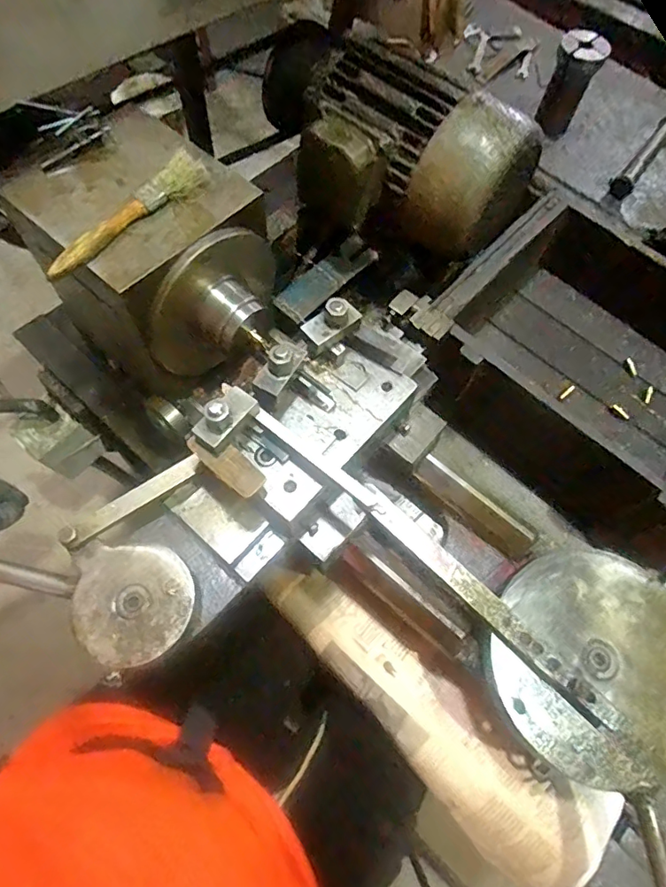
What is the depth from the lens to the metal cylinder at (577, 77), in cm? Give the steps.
Edges: (596, 32), (540, 128)
Actual size across the view ~ 15.8 cm
Size in the image = sqrt((596 - 540)**2 + (128 - 32)**2) = 111 px
Focal length ~ 500 px
Depth = focal length * actual size / size in the image = 500 * 15.8 / 111 = 71.2 cm
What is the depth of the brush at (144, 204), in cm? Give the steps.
Edges: (54, 280), (195, 158)
Actual size across the view ~ 14.7 cm
Size in the image = sqrt((195 - 54)**2 + (280 - 158)**2) = 186 px
Depth = focal length * actual size / size in the image = 500 * 14.7 / 186 = 39.5 cm
